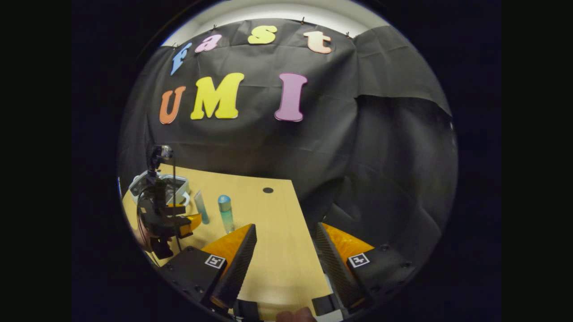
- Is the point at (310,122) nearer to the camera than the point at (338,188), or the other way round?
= point at (310,122)
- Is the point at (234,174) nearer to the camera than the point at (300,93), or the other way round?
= point at (300,93)
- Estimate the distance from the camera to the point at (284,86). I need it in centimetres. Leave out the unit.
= 69.7
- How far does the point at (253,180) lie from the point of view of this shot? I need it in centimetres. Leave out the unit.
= 85.4
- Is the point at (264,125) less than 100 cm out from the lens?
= Yes
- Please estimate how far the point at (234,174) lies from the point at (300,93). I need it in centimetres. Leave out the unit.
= 69.2
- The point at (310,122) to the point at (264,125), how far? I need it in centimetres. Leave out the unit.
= 27.5
